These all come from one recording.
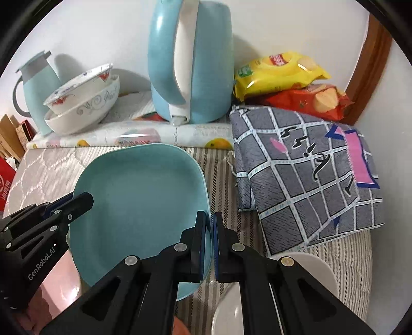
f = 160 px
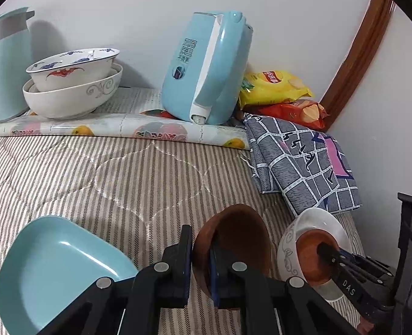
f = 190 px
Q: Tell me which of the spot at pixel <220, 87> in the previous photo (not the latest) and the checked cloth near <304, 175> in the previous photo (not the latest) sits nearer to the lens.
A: The checked cloth near <304, 175> in the previous photo (not the latest) is nearer.
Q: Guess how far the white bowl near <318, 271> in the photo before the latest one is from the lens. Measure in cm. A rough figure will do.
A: The white bowl near <318, 271> in the photo before the latest one sits about 10 centimetres away.
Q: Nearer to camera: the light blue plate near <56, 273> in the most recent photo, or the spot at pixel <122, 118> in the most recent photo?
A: The light blue plate near <56, 273> in the most recent photo.
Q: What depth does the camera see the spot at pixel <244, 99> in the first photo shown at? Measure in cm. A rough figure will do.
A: 26 centimetres.
